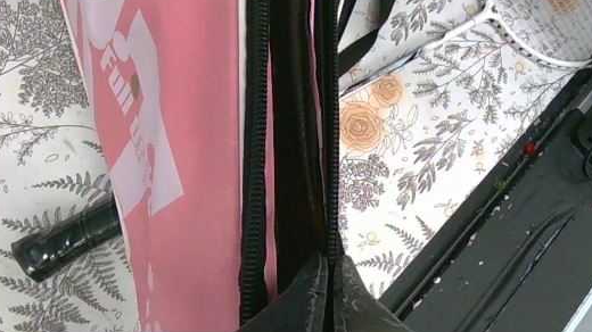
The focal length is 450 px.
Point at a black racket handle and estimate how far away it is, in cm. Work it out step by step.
Position in the image: (66, 237)
Endpoints: (61, 222), (79, 255)
Size in pixels = sqrt((79 - 61)^2 + (255 - 222)^2) = 38 px
Actual size ≈ 2.4 cm
Distance = focal length * actual size / size in pixels = 450 * 2.4 / 38 = 28.4 cm
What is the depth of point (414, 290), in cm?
36.1
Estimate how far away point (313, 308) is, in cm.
9.6
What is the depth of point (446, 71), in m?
0.392
